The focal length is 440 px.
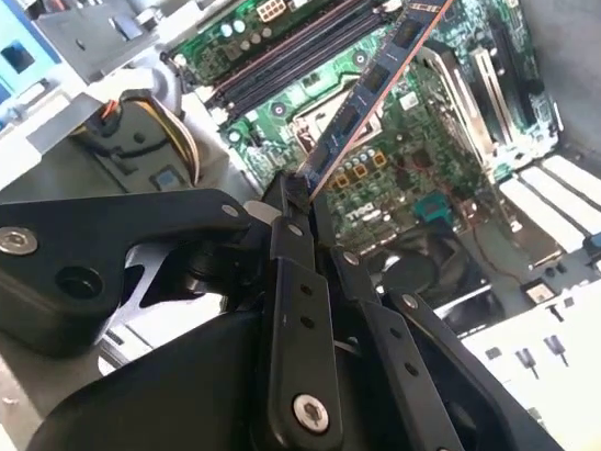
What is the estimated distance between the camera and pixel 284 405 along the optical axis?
6.2 cm

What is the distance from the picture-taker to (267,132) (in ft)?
1.194

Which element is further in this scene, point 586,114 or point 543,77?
point 543,77

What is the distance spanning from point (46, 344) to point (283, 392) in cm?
3.7

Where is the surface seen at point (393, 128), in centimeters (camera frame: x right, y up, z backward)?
(7.9, 8.2, -37.2)

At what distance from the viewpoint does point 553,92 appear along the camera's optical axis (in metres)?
0.359

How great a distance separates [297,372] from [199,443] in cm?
1.8

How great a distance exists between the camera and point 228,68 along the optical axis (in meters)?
0.332

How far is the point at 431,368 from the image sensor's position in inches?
3.97

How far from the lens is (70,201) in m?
0.082

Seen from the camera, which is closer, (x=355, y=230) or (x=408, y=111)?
(x=408, y=111)

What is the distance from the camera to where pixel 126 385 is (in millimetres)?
61

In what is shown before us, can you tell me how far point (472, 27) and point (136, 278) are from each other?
1.107 ft

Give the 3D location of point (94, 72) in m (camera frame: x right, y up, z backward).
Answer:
(-0.101, 0.075, -0.207)

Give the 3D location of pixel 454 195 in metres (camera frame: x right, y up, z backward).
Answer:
(0.140, 0.027, -0.400)

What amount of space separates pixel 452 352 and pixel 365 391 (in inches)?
1.16

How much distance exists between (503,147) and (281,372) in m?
0.380

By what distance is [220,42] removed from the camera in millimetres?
324

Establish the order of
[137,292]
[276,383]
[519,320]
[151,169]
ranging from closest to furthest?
1. [276,383]
2. [137,292]
3. [519,320]
4. [151,169]

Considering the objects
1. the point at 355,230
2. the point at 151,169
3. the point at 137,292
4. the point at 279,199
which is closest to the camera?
the point at 137,292

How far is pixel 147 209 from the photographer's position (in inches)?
3.67

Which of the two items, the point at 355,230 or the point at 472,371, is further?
the point at 355,230

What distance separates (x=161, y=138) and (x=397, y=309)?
0.310 meters
